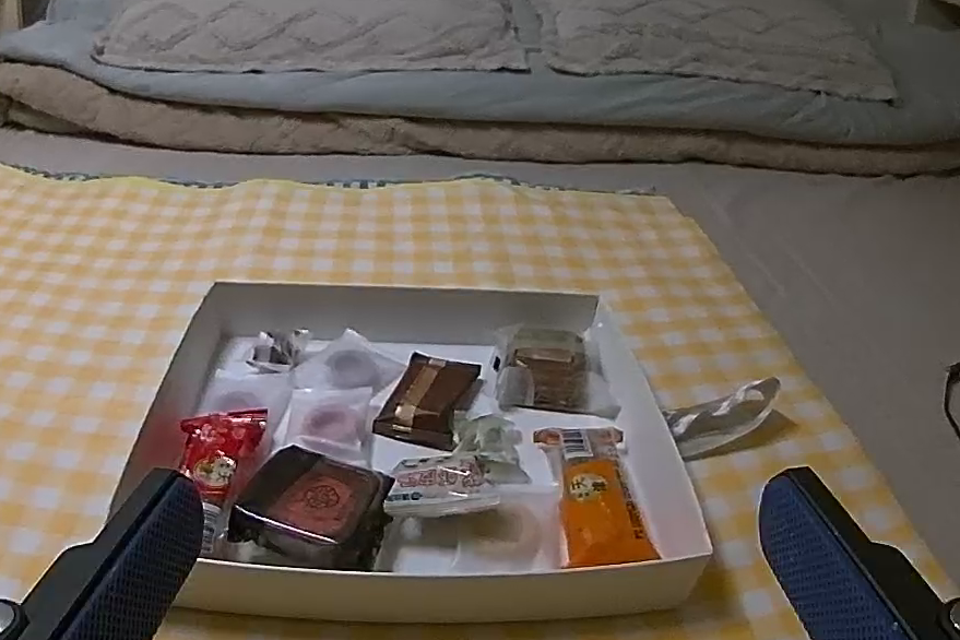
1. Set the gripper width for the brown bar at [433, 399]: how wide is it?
4.9 centimeters
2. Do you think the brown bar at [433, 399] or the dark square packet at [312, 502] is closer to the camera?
The dark square packet
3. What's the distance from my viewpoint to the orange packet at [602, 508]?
35.9 centimeters
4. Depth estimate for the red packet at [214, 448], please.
37.5 centimeters
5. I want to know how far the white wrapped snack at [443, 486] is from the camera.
36.2 centimeters
